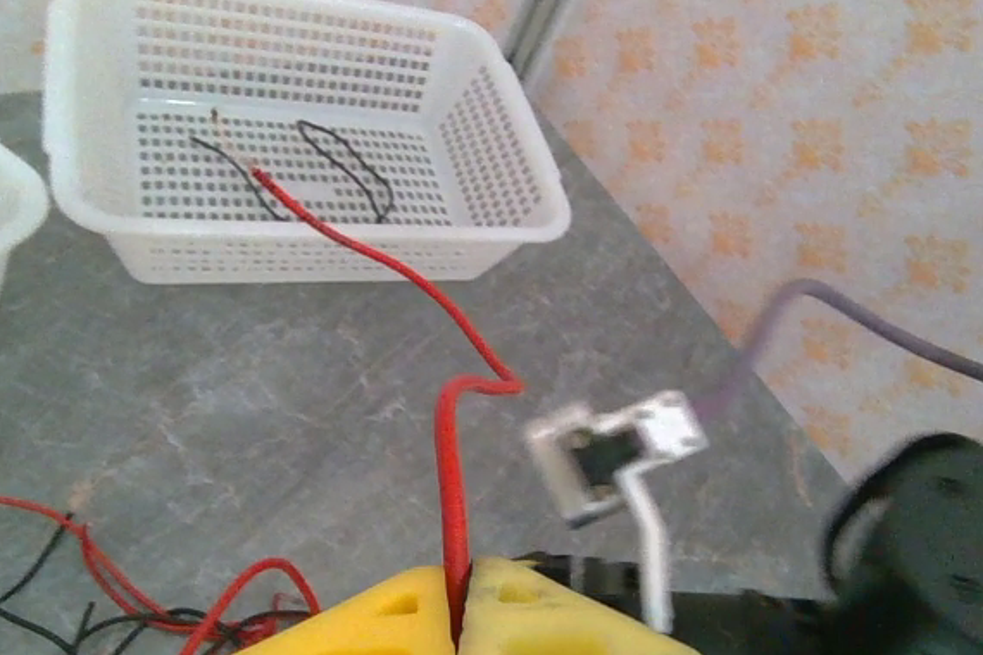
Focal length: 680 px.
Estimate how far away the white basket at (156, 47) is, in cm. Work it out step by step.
Real size ~ 35.4 cm
Opposite edges: (45, 121), (535, 121)
Size in the image = 535 - 45 = 490 px
Distance from the camera = focal length * real size / size in the image = 680 * 35.4 / 490 = 49.1 cm
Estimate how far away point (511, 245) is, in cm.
51.5
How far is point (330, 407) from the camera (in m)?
0.480
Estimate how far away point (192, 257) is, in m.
0.440
